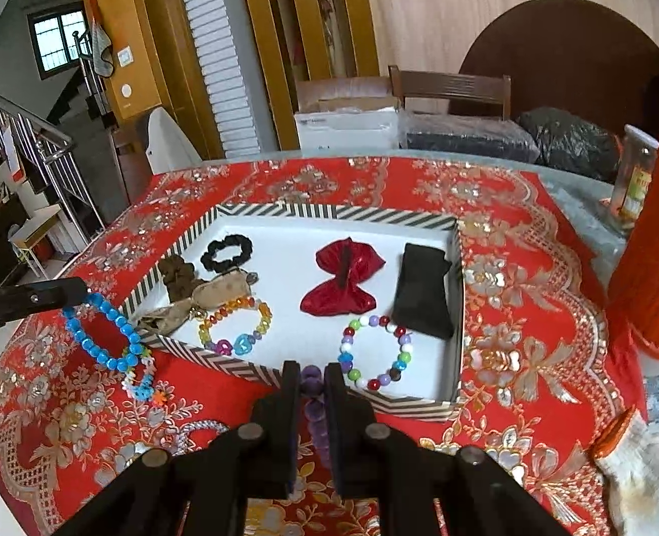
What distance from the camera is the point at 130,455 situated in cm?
18.4

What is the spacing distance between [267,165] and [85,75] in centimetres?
380.7

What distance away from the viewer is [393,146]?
26.99 inches

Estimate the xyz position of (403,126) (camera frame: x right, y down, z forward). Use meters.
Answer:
(0.175, -0.330, 0.656)

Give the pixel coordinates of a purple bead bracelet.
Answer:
(315, 400)

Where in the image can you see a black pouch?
(421, 289)

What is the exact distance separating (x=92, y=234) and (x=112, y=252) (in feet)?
7.030

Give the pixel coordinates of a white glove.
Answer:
(644, 481)

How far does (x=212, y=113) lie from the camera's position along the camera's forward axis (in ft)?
3.730

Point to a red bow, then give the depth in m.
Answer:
[344, 277], 0.294 m

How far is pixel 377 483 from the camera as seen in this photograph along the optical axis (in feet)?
0.205

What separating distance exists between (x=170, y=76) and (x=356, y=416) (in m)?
1.385

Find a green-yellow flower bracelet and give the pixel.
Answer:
(141, 382)

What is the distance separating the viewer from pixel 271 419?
0.267 ft

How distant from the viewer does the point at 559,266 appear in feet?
0.985

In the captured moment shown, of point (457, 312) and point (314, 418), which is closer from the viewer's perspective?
point (314, 418)

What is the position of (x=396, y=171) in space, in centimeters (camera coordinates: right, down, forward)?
(12.0, -17.3, 52.7)

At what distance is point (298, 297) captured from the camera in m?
0.308

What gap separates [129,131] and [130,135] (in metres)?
0.017

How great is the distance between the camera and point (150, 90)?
98.5 centimetres

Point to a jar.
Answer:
(633, 173)

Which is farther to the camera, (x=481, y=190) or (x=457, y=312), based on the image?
(x=481, y=190)

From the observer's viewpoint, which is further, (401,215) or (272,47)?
(272,47)
